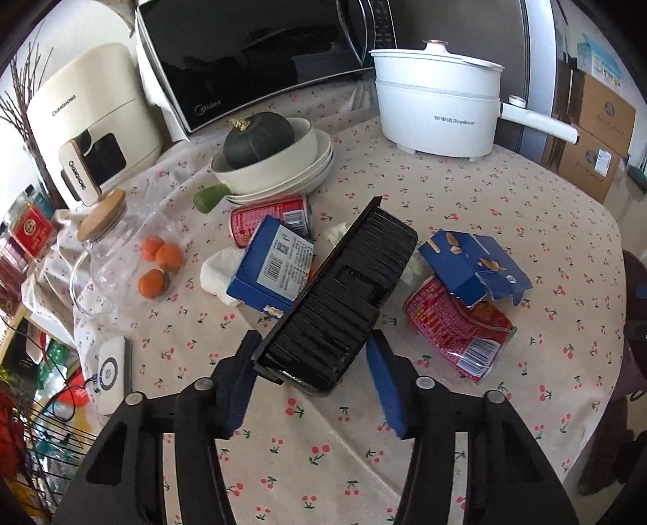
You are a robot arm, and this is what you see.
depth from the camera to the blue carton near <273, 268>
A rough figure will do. Approximately 20 centimetres.
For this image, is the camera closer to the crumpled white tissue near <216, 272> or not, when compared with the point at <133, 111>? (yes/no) Yes.
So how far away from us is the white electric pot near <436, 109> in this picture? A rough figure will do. Approximately 26 centimetres.
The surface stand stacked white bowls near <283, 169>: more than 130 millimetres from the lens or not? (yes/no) Yes.
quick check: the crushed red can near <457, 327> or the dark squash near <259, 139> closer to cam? The crushed red can.
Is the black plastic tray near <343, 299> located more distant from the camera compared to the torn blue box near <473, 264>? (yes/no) No.
